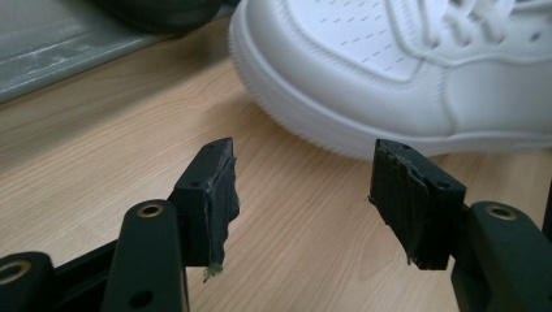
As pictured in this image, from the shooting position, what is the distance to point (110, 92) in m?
0.193

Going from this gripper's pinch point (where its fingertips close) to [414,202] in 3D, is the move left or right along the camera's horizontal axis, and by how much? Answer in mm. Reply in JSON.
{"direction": "right", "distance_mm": 29}

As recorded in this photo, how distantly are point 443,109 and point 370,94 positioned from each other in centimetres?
4.3

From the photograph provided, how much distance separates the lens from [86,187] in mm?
162

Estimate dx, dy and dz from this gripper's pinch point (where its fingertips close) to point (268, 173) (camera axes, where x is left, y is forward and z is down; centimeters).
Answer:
(1.5, 9.4, 1.1)

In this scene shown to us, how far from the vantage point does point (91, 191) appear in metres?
0.162

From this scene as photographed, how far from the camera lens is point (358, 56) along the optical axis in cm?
14.9

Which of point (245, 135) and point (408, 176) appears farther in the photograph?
point (245, 135)

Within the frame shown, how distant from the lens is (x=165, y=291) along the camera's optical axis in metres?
0.047

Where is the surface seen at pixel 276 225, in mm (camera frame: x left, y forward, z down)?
(0, 190, 47)

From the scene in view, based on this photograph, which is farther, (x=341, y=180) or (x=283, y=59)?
(x=341, y=180)

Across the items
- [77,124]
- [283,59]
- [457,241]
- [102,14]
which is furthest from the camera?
[102,14]

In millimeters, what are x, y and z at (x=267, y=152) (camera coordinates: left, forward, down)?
(6, 213, -3)

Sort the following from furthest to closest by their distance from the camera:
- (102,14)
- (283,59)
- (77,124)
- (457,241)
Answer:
(102,14)
(77,124)
(283,59)
(457,241)

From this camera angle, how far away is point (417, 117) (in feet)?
0.507

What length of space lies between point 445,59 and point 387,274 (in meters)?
0.146

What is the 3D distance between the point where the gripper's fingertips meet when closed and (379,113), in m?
0.068

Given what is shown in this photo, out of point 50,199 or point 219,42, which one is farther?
point 219,42

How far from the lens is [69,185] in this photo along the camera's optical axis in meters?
0.160

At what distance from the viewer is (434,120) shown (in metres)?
0.156

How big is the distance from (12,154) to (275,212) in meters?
0.157

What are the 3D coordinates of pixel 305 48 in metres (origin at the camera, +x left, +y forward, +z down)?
(-0.015, 0.147, -0.056)

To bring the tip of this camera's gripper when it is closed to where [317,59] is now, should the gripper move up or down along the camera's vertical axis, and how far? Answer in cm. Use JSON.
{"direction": "up", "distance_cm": 5.3}

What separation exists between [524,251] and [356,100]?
0.355ft

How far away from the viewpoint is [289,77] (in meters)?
0.154

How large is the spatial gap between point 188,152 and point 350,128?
10.8 cm

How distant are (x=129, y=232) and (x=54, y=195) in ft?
0.427
